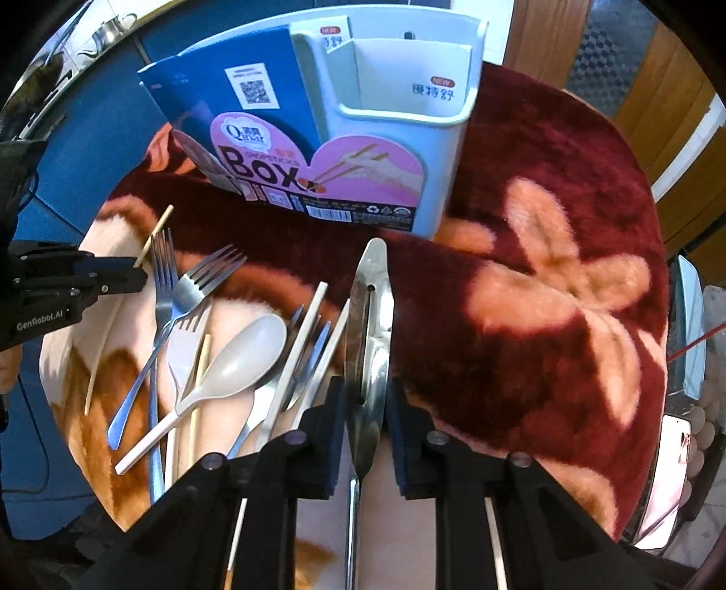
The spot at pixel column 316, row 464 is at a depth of 7.0 centimetres.
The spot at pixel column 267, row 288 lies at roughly 14.4 centimetres from the camera.
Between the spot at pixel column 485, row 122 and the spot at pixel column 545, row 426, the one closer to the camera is the spot at pixel column 545, row 426.
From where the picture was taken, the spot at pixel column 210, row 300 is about 14.5 centimetres away.
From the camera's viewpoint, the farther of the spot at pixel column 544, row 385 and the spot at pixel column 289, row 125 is the spot at pixel column 544, row 385.
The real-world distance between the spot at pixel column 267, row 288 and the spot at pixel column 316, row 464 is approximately 10.1 centimetres.
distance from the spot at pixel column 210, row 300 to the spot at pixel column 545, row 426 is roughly 19.5 centimetres
